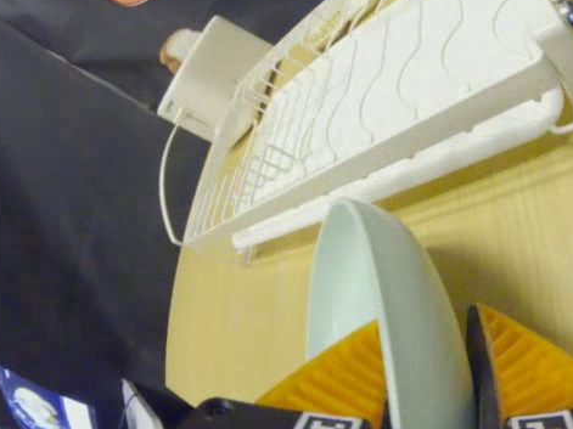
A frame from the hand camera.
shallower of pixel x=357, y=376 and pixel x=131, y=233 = pixel x=357, y=376
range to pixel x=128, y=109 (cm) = 105.7
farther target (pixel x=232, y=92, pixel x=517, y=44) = pixel x=232, y=92
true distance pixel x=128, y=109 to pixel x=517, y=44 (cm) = 108.1
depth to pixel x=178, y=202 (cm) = 111.9
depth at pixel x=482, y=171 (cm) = 21.8
